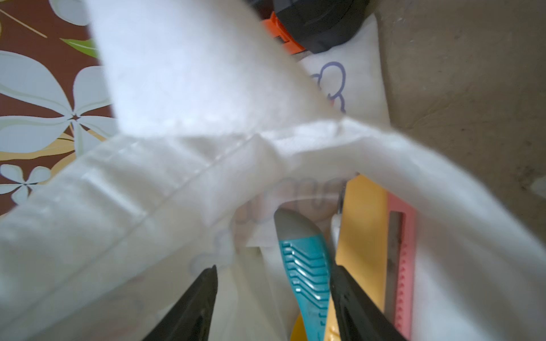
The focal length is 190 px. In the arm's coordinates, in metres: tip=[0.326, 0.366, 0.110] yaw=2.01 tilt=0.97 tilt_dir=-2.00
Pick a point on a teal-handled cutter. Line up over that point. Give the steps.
Teal-handled cutter: at (306, 266)
Where the gripper would land: (319, 263)
Error right in the picture ≈ -0.009 m
Error up in the picture ≈ -0.002 m
Picture right, in the arm's axes = (cos(yaw), sin(yaw)) = (cos(2.01), sin(2.01)) = (-0.425, 0.905)
Picture up, in the arm's axes = (-sin(yaw), cos(yaw)) = (-0.905, -0.425)
Move = error right × picture right + error up × picture up = -0.009 × (-0.425, 0.905) + (-0.002) × (-0.905, -0.425) = (0.006, -0.007) m
Goal = tip + move = (0.326, 0.366) + (0.006, -0.007) = (0.332, 0.359) m
Length of the move = √(0.006² + (-0.007)²) = 0.009 m
Lined up already (within 0.02 m)? 0.009 < 0.02, so yes
